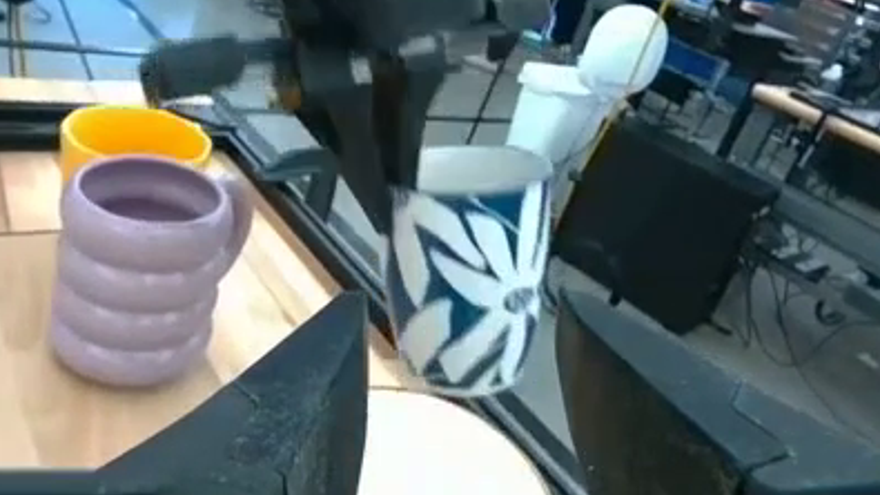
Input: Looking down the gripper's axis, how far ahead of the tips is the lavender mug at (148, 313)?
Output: Close to 9.0 inches.
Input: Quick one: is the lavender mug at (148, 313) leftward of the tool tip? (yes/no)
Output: yes
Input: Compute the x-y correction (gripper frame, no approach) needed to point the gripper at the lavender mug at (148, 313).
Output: You'd move 5.5 inches left and 5.1 inches down.
